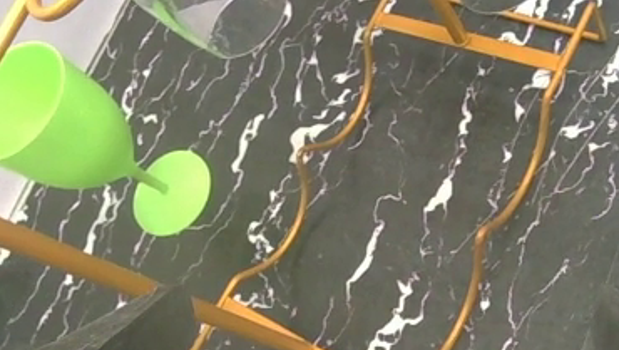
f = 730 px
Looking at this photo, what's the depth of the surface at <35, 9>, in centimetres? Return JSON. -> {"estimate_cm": 21.1}
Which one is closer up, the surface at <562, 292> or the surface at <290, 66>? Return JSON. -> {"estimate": "surface at <562, 292>"}
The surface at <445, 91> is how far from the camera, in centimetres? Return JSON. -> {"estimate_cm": 53.4}
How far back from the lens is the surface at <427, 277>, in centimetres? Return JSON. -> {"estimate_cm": 48.5}
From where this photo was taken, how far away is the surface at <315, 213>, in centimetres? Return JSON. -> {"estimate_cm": 54.6}
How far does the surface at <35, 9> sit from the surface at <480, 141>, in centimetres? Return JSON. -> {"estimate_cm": 35.5}
